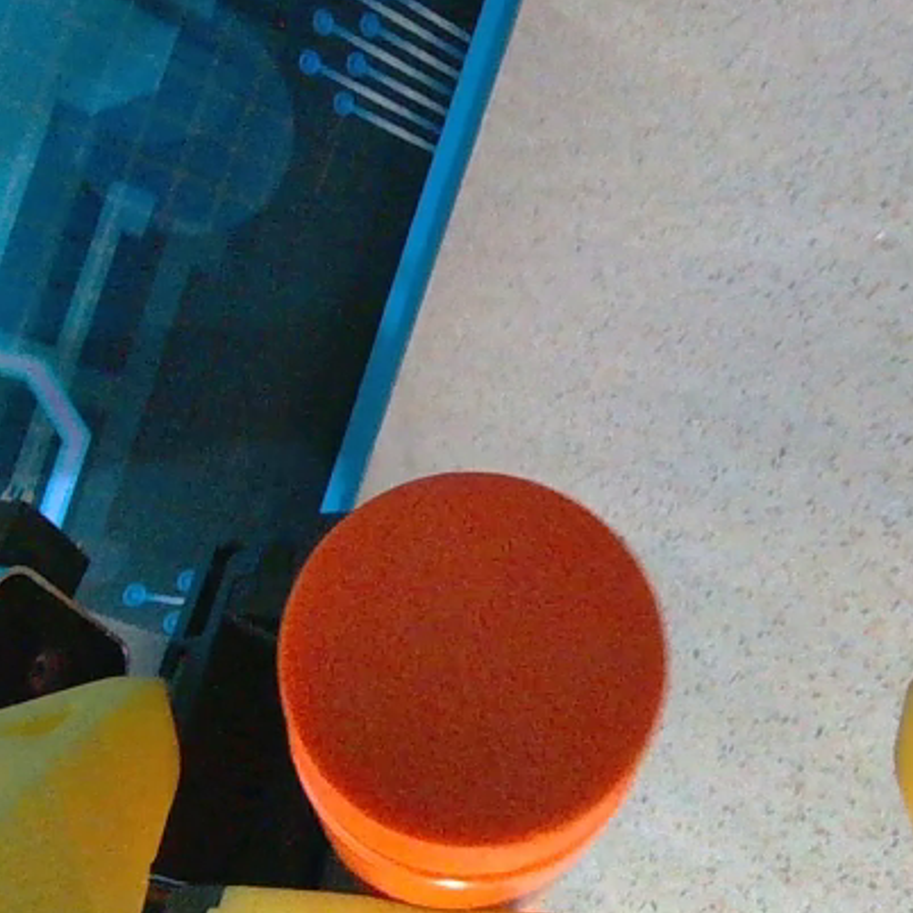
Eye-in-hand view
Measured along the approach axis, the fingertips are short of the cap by 0.6 in.
